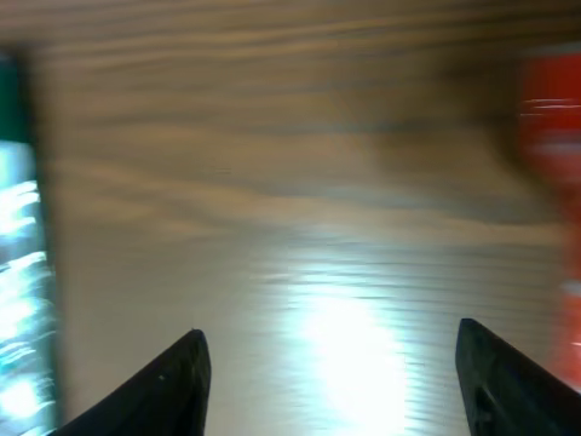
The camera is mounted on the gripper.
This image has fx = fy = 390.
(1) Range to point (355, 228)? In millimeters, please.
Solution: 158
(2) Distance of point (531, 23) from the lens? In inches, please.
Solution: 4.8
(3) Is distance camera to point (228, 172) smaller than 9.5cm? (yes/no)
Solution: no
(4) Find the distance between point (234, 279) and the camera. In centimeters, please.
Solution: 18.5
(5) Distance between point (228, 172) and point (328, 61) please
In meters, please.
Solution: 0.063
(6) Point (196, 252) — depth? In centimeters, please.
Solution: 19.0
